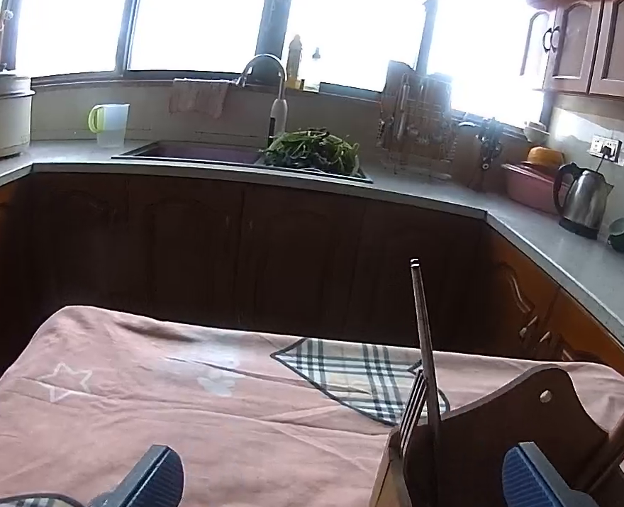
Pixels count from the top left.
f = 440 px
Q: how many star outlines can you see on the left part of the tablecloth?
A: there is one star outline.
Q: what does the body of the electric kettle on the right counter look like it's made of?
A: it looks like it's made of shiny metal, probably stainless steel.
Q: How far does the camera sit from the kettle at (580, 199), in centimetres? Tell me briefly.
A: The kettle at (580, 199) sits 124 centimetres from the camera.
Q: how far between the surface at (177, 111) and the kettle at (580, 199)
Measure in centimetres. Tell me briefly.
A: The Euclidean distance from the surface at (177, 111) to the kettle at (580, 199) measures 150 centimetres.
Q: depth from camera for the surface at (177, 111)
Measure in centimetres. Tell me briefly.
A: The surface at (177, 111) appears at a camera distance of 163 centimetres.
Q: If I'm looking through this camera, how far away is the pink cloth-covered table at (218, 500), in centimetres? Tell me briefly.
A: Along the camera's viewing axis, the pink cloth-covered table at (218, 500) is 28 centimetres out.
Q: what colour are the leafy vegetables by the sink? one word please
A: green
